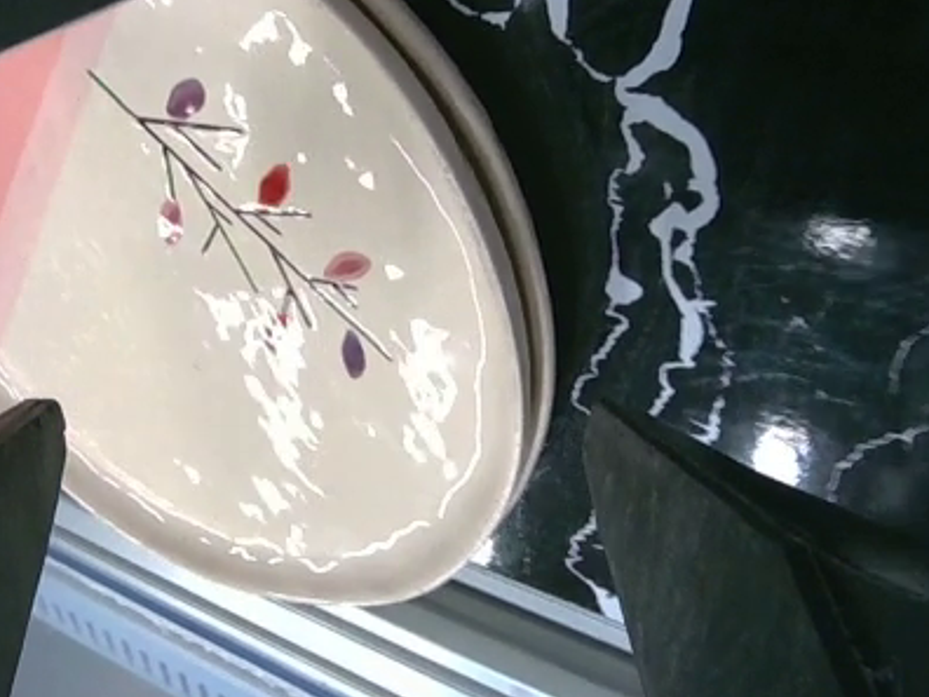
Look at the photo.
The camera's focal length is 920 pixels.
1. tool tip to the cream plate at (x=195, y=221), distance please
(Unit: meters)
The straight-line distance between the gripper tips and the cream plate is 0.088 metres.
